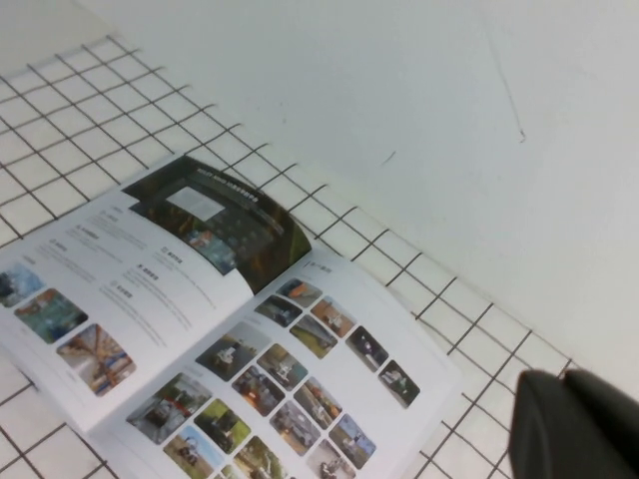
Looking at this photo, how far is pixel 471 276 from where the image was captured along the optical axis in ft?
2.253

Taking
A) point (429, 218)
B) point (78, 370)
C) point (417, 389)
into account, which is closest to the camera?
point (78, 370)

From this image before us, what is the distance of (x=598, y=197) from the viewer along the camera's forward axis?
53.7 cm

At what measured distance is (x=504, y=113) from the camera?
1.793ft

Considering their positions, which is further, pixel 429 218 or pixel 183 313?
pixel 429 218

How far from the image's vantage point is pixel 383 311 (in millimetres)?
604

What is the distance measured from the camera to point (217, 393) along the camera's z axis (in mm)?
503

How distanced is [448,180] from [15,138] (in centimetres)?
47.8

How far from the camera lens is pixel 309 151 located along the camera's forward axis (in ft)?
2.412

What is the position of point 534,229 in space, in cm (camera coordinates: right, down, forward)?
(21.3, -2.3, 59.9)

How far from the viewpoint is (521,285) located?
0.651 metres

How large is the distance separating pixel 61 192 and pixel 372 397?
38.9cm

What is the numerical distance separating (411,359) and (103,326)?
0.944ft

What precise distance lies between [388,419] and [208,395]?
16.6cm

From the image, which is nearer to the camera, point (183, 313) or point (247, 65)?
point (183, 313)

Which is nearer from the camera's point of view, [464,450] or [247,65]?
[464,450]

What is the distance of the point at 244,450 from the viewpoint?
1.581 feet

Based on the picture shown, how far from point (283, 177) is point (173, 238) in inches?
7.29

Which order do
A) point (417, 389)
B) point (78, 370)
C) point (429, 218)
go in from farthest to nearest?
point (429, 218), point (417, 389), point (78, 370)

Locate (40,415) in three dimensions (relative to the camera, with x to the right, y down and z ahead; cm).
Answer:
(-22.6, 13.3, 49.8)

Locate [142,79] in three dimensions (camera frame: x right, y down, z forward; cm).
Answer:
(-22.6, -22.4, 78.7)

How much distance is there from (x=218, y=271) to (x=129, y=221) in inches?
4.43

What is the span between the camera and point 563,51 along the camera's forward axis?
1.570ft
